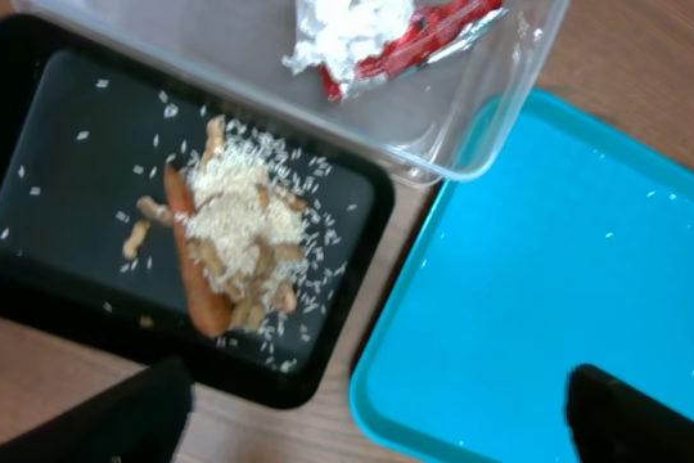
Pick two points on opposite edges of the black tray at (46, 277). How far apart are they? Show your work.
Real span ≈ 19.5 cm
Opposite edges: (95, 345), (202, 91)
Span in pixels = √((202 - 95)² + (345 - 91)²) = 276 px
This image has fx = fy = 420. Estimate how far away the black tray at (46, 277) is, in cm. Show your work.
Depth = focal length · real span / span in pixels = 420 · 19.5 / 276 = 29.7 cm
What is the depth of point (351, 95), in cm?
29.1
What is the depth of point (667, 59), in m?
0.34
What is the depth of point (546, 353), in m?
0.35
